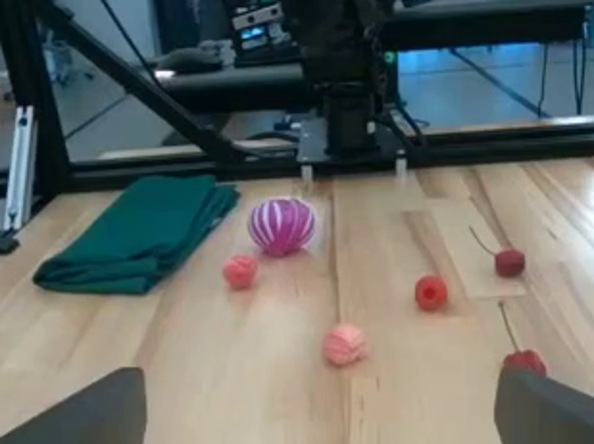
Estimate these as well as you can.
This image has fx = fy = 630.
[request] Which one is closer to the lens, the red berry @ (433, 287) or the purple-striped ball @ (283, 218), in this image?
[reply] The red berry.
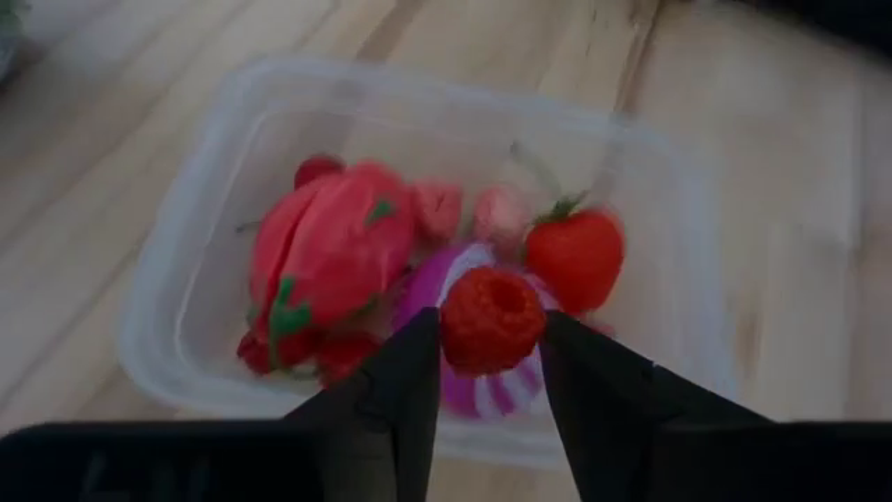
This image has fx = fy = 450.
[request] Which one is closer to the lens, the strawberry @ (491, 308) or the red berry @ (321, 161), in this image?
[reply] The strawberry.
